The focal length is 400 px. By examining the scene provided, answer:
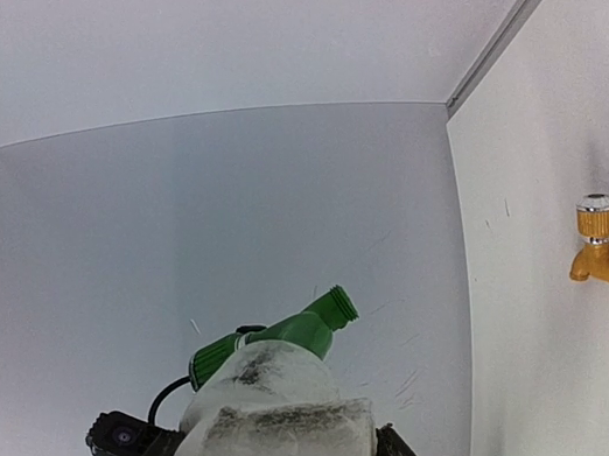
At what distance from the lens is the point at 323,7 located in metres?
0.442

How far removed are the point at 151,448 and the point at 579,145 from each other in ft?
1.356

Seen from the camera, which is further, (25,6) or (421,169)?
(421,169)

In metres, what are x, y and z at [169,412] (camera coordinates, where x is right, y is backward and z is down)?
(-0.224, -0.599, 0.309)

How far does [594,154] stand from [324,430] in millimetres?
370

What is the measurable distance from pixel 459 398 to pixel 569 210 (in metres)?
0.398

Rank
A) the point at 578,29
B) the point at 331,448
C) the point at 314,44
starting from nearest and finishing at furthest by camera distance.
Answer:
the point at 331,448
the point at 578,29
the point at 314,44

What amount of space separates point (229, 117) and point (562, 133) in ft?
1.755

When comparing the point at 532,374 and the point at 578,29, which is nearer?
the point at 578,29

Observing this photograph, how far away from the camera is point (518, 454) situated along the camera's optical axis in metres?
0.421

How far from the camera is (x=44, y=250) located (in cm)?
64.3

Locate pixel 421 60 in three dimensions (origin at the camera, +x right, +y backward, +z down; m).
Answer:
(0.180, -0.561, -0.255)

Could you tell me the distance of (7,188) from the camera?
664mm

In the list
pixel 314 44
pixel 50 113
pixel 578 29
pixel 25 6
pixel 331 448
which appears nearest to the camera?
pixel 331 448

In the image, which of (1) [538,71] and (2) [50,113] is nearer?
(1) [538,71]

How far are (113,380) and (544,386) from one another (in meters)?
0.654

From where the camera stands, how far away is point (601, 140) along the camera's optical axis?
0.291 metres

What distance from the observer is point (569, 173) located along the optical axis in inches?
13.58

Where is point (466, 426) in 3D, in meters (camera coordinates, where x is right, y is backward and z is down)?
(0.284, -0.597, 0.335)

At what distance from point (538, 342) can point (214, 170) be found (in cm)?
55.7

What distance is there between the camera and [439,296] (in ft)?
2.095

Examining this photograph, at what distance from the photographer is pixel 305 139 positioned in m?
0.685

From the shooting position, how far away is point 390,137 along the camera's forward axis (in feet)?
2.257
